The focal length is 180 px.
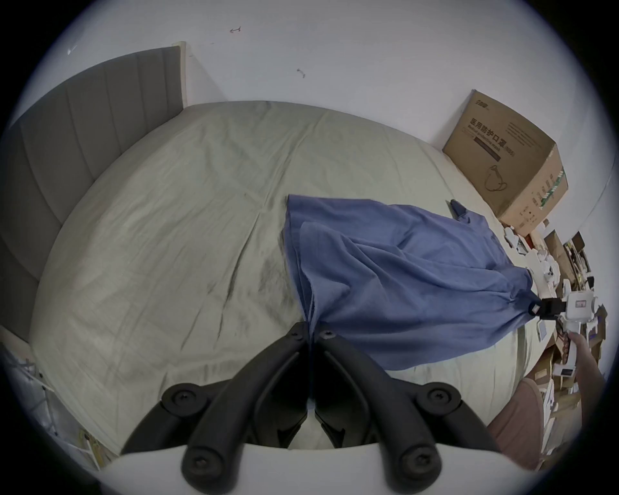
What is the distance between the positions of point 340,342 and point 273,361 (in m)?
0.033

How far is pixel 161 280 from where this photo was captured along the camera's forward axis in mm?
172

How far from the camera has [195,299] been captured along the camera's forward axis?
171mm

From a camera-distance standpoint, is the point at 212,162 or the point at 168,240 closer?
the point at 168,240

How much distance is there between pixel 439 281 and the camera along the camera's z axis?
229 millimetres

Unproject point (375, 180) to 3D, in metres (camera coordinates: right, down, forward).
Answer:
(0.146, -0.151, 0.372)

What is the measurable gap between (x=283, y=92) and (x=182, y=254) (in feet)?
2.900

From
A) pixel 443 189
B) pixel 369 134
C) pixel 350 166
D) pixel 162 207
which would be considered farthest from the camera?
pixel 369 134

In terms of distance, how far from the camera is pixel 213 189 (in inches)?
10.64

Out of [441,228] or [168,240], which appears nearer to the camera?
[168,240]

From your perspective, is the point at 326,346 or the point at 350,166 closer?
the point at 326,346

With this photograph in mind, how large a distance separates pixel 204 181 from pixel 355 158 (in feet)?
1.157

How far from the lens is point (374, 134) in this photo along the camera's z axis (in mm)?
595

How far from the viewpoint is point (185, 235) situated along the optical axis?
21.3 cm

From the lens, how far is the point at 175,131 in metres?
0.406

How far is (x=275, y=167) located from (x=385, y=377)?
0.357 m

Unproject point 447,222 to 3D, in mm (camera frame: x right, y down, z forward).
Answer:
(303, -57, 329)

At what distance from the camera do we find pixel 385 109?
71.6cm

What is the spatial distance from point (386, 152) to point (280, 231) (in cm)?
47.4

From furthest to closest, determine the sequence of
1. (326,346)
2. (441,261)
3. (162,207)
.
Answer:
(441,261) > (162,207) > (326,346)

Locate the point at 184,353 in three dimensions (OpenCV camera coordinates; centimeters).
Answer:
(-12.6, 10.6, 13.7)

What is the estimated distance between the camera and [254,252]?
219 millimetres

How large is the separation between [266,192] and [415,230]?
0.889 ft
